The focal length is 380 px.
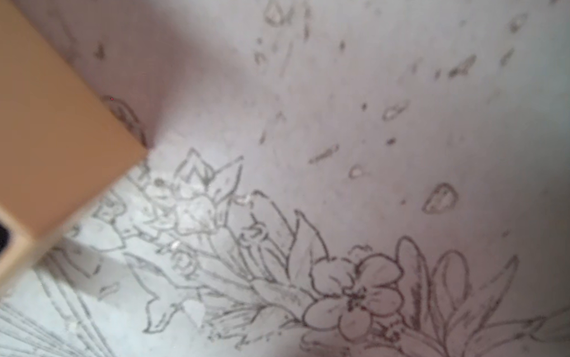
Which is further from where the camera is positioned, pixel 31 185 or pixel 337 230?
pixel 337 230

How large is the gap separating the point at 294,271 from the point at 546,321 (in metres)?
0.056

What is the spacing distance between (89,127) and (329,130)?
41mm

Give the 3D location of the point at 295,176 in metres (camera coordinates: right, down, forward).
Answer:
(0.002, 0.000, 0.074)

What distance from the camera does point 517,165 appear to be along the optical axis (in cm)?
6.8

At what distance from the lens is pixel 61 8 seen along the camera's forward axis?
0.069 metres

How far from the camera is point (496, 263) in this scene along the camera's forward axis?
7.5 cm

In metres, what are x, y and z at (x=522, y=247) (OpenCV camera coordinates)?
(0.048, 0.013, 0.073)

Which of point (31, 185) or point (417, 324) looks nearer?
point (31, 185)

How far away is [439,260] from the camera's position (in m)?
0.076

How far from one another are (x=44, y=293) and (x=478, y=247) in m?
0.097

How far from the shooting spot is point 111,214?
0.264 feet

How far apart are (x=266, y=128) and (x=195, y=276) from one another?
35mm

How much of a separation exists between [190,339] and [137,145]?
0.045 metres

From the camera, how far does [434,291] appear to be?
7.8 cm

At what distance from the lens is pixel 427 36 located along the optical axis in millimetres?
63

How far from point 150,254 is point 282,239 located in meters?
0.029

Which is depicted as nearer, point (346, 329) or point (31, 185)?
point (31, 185)

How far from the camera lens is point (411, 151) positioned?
69 millimetres

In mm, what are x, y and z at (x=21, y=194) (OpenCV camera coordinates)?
(-34, 2, 50)

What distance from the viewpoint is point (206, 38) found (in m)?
0.068
